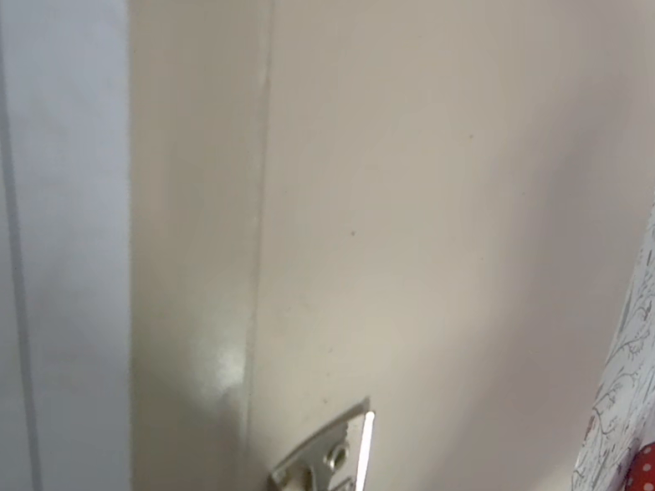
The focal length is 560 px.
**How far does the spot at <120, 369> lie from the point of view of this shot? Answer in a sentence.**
The spot at <120, 369> has a depth from the camera of 0.066 m.

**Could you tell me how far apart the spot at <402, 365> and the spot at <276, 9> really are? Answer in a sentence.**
The spot at <402, 365> and the spot at <276, 9> sit about 0.075 m from each other.

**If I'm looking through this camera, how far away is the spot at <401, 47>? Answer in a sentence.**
In this image, the depth of the spot at <401, 47> is roughly 0.089 m.

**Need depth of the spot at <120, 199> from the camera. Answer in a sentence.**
The estimated depth of the spot at <120, 199> from the camera is 0.060 m.

